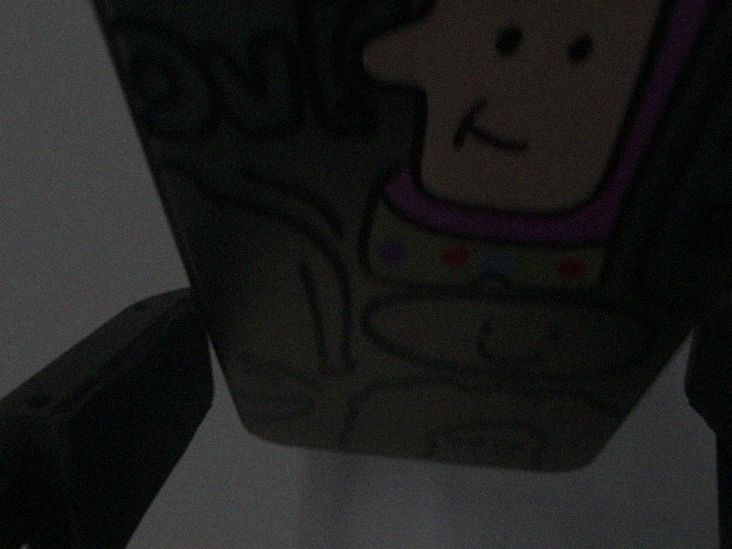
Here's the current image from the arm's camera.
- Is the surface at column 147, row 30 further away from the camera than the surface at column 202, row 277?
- no
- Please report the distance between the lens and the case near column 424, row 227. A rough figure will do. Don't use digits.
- six centimetres
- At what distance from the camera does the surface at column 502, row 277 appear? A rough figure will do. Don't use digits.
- six centimetres
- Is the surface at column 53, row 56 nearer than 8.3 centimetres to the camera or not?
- no
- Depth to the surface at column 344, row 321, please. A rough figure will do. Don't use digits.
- seven centimetres
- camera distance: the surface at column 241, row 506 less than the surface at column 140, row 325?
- no
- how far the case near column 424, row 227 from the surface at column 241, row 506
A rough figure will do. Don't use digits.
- thirteen centimetres
